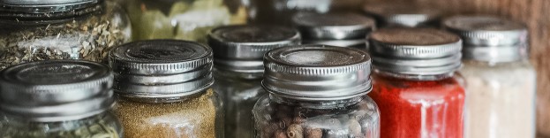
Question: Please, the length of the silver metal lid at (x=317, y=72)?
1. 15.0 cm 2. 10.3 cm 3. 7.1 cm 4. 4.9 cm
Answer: 4

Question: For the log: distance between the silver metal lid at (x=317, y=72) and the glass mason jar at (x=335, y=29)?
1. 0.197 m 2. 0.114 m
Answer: 2

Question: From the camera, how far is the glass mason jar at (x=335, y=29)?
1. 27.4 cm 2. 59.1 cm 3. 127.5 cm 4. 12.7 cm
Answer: 2

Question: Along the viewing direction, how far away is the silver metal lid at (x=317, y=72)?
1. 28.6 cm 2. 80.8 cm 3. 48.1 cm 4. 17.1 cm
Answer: 3

